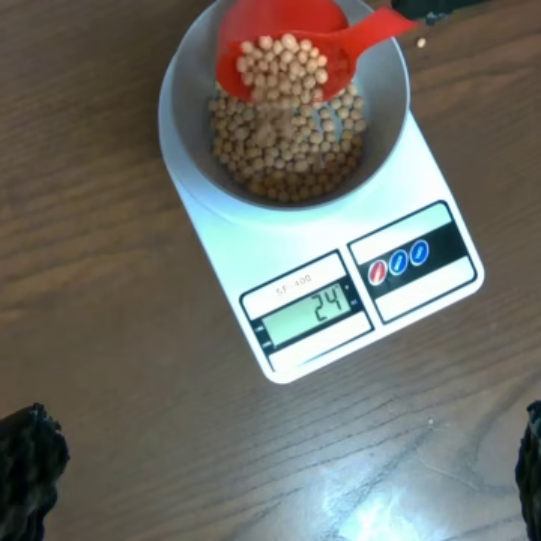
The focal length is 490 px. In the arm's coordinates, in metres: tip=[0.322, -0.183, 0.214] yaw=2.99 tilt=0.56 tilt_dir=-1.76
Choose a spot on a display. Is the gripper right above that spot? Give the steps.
Display: pixel (311, 307)
Where the gripper would land: (283, 360)
Offset right in the image: about 0.016 m
Offset up in the image: about 0.033 m
Image right, in the arm's axes = (cos(yaw), sin(yaw)) = (cos(2.99), sin(2.99)) = (-0.989, 0.151)
Image up, in the arm's axes = (-sin(yaw), cos(yaw)) = (-0.151, -0.989)
Move = offset right * image right + offset up * image up = 0.016 * (-0.989, 0.151) + 0.033 * (-0.151, -0.989) = (-0.021, -0.030) m
Goal = tip + move = (0.322, -0.183) + (-0.021, -0.030) = (0.301, -0.213) m
Distance to move = sqrt((-0.021)^2 + (-0.030)^2) = 0.037 m
Lined up (within 0.02 m)? 0.037 >= 0.02, so no
